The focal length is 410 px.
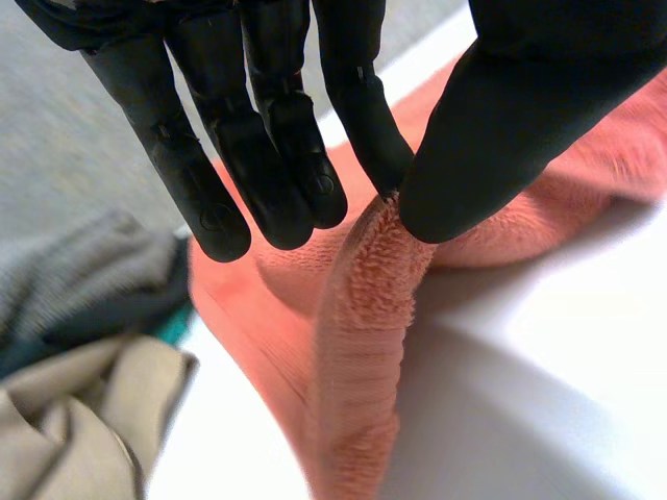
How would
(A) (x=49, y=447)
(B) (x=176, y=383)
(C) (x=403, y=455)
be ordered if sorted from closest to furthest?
(C) (x=403, y=455)
(A) (x=49, y=447)
(B) (x=176, y=383)

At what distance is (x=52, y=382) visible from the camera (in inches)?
9.05

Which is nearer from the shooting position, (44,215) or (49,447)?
(49,447)

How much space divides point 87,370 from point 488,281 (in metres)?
0.245

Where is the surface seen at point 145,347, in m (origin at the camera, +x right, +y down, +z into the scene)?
(-0.132, 0.065, 0.284)

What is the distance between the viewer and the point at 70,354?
251mm

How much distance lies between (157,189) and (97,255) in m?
0.365

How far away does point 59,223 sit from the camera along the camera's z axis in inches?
23.03

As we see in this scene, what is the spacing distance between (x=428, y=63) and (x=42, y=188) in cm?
57.2

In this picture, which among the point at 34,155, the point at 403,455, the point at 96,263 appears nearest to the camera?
the point at 403,455

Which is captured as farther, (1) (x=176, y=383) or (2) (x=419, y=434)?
(1) (x=176, y=383)

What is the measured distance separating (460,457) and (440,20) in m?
0.844

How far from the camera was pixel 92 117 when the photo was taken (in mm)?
573

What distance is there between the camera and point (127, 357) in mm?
276

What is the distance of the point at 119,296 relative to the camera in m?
0.288

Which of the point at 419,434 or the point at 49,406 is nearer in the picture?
the point at 419,434

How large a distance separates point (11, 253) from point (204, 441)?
0.184 metres

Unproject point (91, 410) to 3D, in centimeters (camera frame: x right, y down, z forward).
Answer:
(-14.0, 9.1, 23.4)

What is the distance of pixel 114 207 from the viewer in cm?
61.2

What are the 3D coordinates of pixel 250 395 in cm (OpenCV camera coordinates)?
(-4.5, 7.7, 22.1)

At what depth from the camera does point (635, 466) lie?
0.114 meters

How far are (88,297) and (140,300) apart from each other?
3.5cm

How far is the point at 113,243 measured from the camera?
1.032 ft
